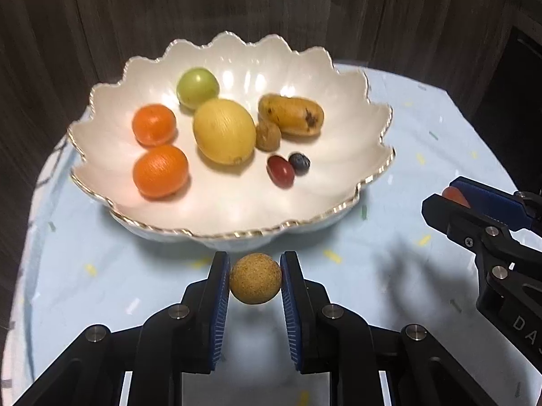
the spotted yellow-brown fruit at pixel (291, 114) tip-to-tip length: 6.5 cm.
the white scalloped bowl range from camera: 24.9 cm.
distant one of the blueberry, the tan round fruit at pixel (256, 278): The blueberry.
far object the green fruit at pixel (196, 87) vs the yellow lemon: The green fruit.
